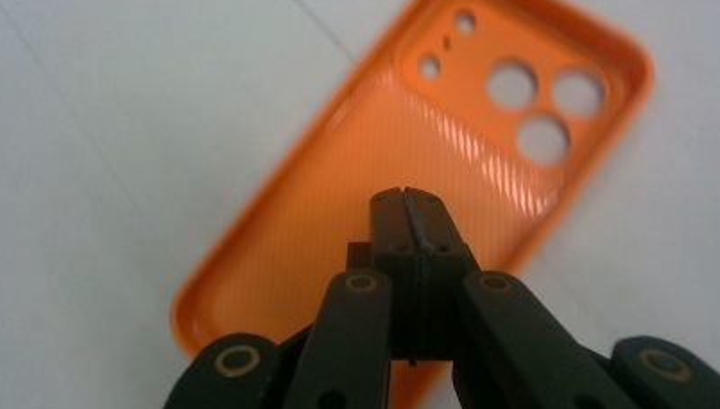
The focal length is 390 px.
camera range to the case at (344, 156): 130 mm
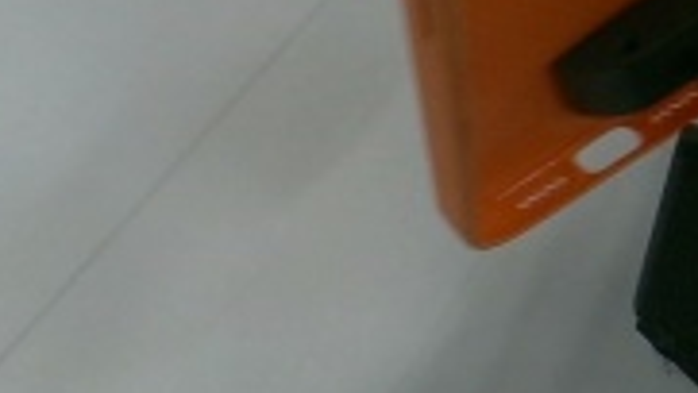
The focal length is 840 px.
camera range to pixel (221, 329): 234 mm
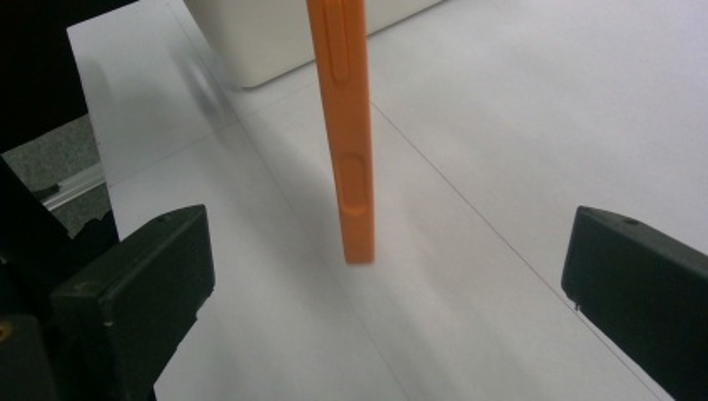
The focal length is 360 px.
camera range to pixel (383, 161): 245 mm
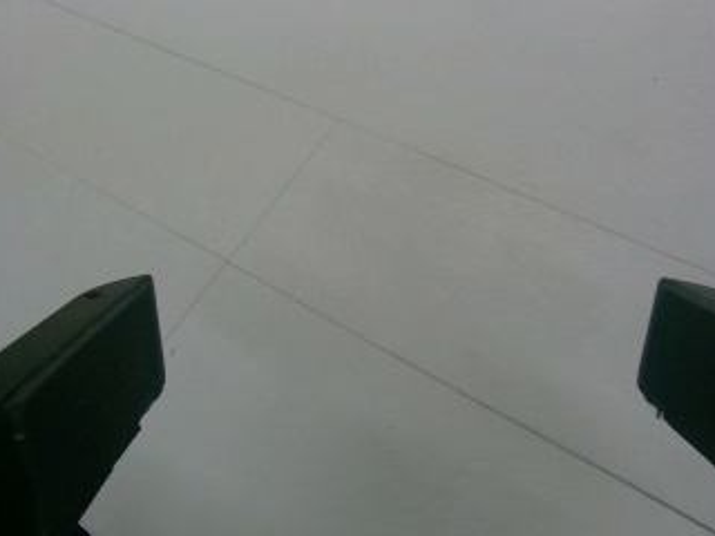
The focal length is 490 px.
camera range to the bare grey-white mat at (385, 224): 216 mm
